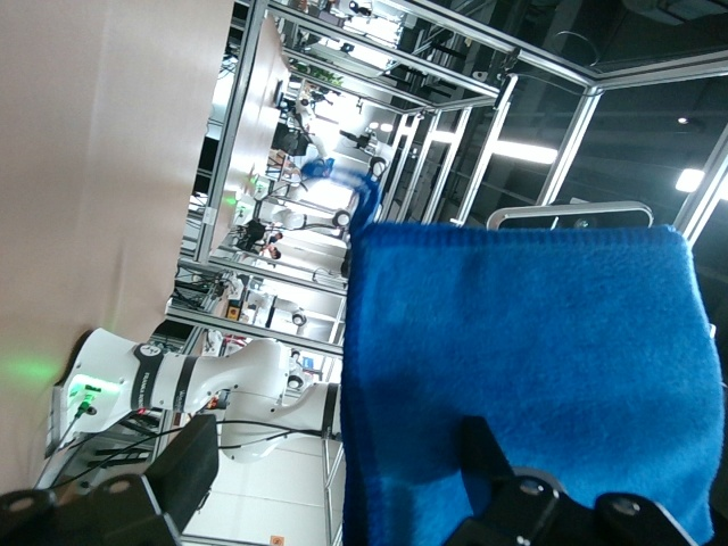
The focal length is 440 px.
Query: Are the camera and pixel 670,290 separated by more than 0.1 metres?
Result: Yes
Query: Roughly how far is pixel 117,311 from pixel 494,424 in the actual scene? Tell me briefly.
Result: The Euclidean distance from pixel 117,311 to pixel 494,424 measures 1.013 metres.
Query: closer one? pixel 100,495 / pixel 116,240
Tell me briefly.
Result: For pixel 100,495 versus pixel 116,240, closer to the camera is pixel 100,495.
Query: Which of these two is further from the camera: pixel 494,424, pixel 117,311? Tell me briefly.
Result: Of pixel 494,424 and pixel 117,311, the one with the larger depth is pixel 117,311.
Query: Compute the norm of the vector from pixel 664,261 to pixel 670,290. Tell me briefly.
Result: A straight line from pixel 664,261 to pixel 670,290 would be 0.011 metres long.
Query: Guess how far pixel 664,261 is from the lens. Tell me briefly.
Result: Along the camera's viewing axis, pixel 664,261 is 0.162 metres out.
